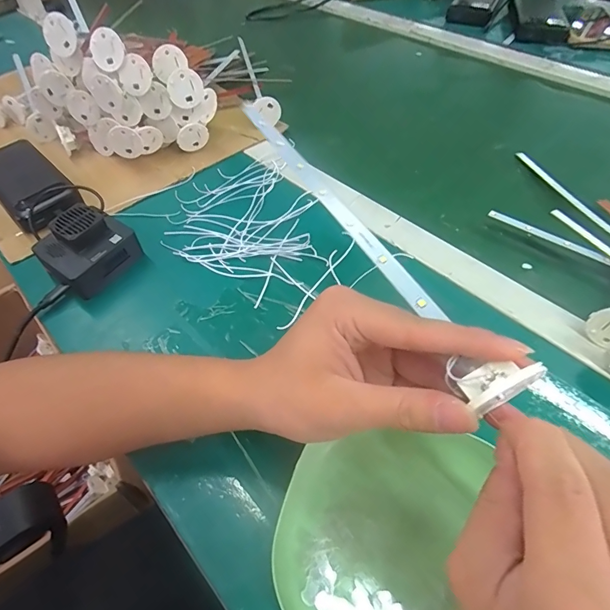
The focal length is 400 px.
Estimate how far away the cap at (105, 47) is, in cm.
42.7
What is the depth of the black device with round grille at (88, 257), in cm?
38.9
